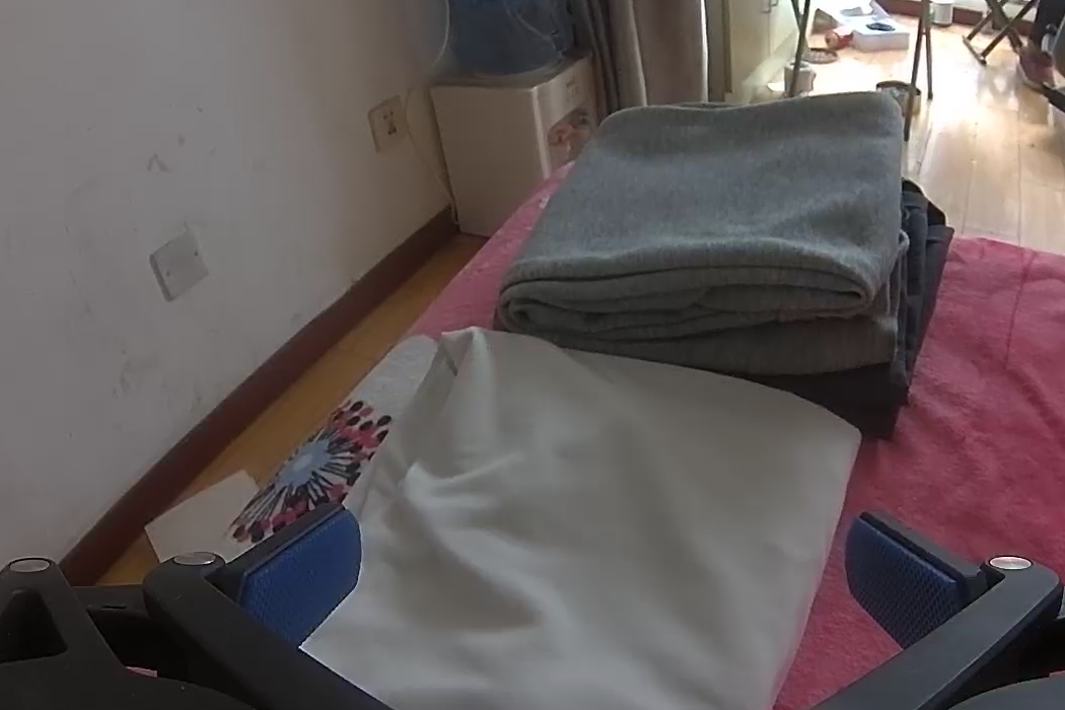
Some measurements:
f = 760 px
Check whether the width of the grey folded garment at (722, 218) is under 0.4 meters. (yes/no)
yes
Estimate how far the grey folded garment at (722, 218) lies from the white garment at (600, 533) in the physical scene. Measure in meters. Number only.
0.185
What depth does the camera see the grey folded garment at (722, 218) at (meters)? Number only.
0.392
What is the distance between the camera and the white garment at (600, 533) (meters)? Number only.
0.284
